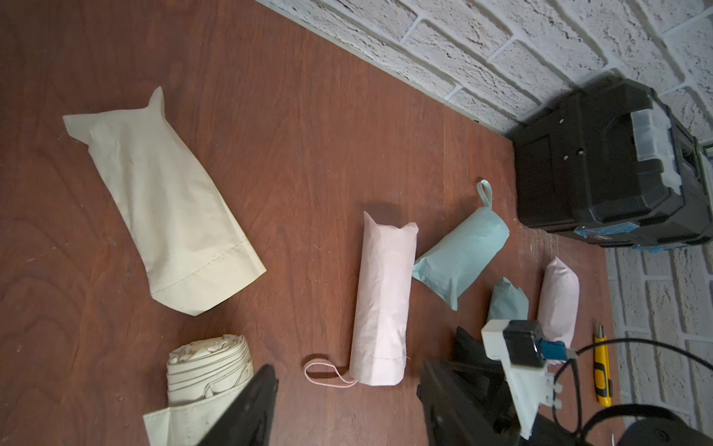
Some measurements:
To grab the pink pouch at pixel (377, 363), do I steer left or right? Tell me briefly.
Right, as far as I can tell.
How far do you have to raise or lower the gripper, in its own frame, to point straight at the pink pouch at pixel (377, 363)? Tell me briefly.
Shift 5.9 inches down.
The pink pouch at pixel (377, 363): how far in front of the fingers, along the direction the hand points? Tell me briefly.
4.5 inches or so.
